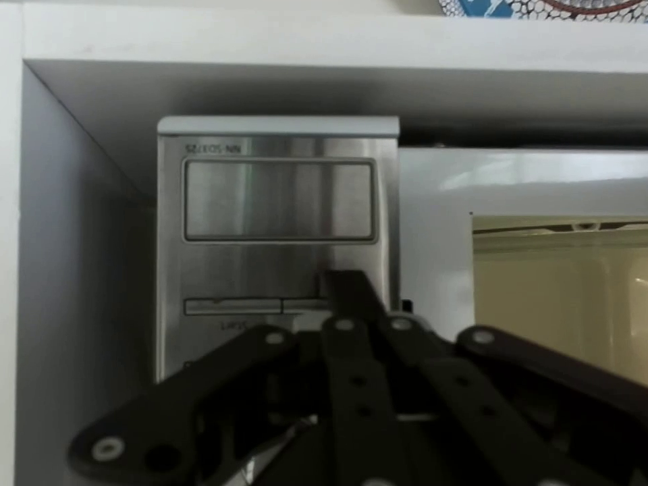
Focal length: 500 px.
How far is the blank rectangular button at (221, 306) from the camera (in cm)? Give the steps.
Real span ≈ 3.3 cm
Endpoints: (184, 307), (281, 306)
Span in the image = √((281 − 184)² + (307 − 306)²) = 97 px
Depth = focal length × real span / span in the image = 500 × 3.3 / 97 = 17.0 cm
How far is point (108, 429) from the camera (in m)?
0.09
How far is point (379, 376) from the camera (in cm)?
9.8
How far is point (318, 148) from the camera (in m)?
0.18
